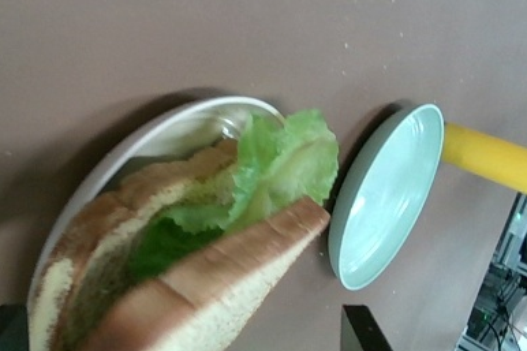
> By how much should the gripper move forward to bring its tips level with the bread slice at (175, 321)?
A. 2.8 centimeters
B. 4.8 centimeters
A. 2.8 centimeters
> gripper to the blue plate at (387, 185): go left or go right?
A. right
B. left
A. right
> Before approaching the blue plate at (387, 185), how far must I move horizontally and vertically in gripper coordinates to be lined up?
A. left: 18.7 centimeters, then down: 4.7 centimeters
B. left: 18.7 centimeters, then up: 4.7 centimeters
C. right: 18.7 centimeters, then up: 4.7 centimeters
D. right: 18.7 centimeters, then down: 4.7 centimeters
D. right: 18.7 centimeters, then down: 4.7 centimeters
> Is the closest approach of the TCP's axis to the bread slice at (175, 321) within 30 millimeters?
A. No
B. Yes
B. Yes
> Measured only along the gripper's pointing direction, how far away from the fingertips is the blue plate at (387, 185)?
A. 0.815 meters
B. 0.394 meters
B. 0.394 meters
